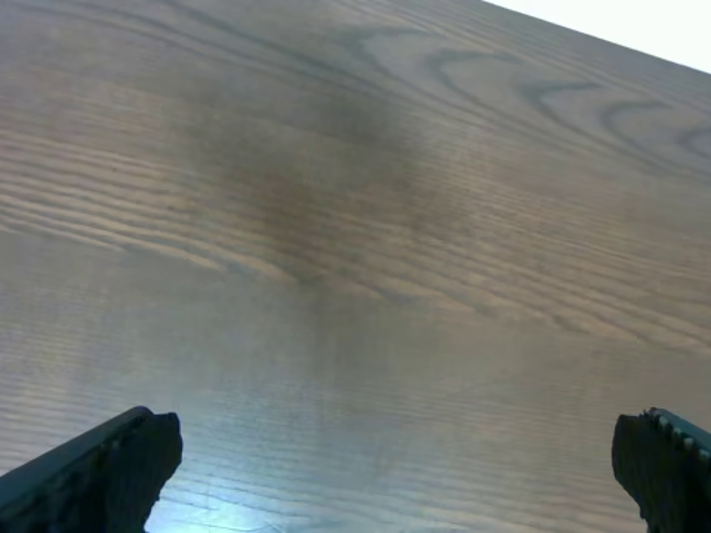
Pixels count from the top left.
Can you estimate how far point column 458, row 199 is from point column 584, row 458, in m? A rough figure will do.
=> Close to 0.27 m.
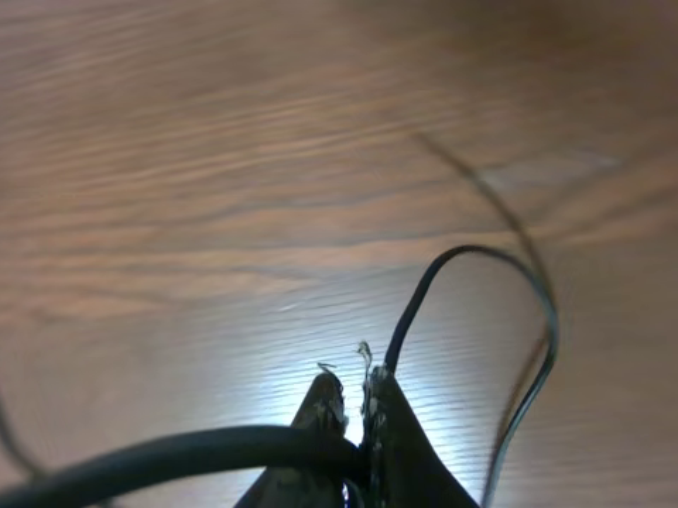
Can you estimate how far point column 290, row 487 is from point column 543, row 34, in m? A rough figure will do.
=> Close to 0.28 m.
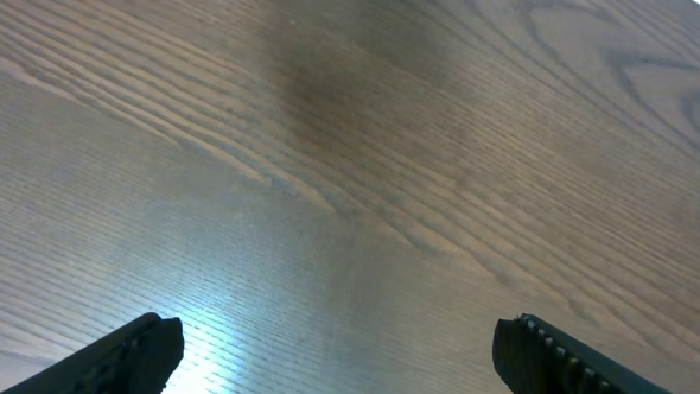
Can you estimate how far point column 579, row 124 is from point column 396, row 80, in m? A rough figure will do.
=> Close to 0.19 m.
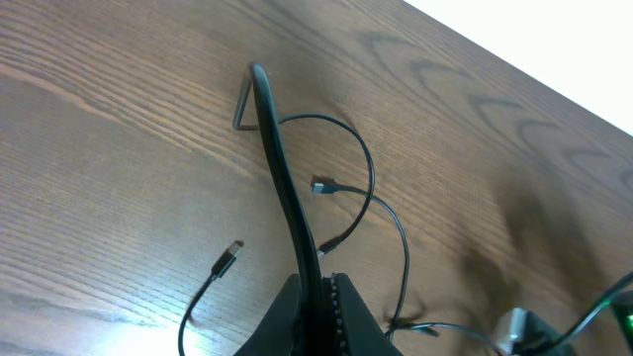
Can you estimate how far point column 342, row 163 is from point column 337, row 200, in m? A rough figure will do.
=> Close to 0.05 m.
